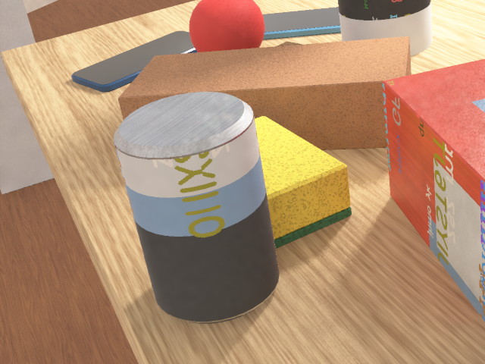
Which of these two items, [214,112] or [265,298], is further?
[265,298]

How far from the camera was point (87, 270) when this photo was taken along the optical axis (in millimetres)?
2040

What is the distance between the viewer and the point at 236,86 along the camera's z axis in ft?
1.887

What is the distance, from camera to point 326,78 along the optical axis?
0.562 metres

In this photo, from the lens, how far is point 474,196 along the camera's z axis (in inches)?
14.25

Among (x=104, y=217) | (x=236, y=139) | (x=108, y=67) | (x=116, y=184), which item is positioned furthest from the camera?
(x=108, y=67)

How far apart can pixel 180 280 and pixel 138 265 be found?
0.084 meters

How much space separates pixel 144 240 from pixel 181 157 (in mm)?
64

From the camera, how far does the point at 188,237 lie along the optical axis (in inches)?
15.23

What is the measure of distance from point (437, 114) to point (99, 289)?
164.1 centimetres

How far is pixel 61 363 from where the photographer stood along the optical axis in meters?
1.720

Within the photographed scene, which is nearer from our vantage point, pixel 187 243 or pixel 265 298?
pixel 187 243

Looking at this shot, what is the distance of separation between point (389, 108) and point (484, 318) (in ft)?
0.469

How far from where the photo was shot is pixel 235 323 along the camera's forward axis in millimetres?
416

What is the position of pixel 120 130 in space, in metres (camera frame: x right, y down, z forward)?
(-0.063, -0.026, 0.392)

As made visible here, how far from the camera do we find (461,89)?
0.437 meters

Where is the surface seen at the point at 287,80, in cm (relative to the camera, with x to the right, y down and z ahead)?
(3.4, -7.6, 57.0)
